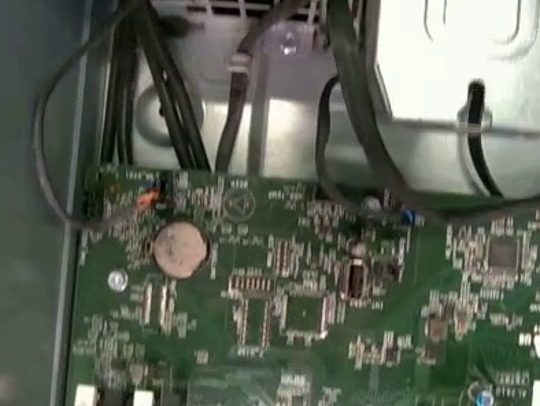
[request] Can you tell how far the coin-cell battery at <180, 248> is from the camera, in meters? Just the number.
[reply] 0.202
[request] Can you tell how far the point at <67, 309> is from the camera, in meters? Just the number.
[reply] 0.205
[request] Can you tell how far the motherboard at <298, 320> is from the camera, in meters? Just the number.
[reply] 0.207
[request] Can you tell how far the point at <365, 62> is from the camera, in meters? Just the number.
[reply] 0.139
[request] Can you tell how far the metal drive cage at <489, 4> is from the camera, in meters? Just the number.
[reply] 0.128
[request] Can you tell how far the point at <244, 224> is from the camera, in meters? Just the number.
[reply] 0.208
